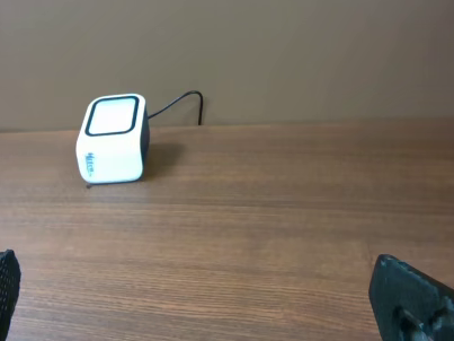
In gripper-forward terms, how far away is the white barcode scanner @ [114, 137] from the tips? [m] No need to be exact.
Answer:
0.37 m
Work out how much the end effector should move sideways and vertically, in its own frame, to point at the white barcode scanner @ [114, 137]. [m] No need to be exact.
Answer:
0.11 m to the left, then 0.13 m down
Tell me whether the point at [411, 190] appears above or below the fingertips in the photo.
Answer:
above
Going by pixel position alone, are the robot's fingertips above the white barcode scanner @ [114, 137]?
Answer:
no
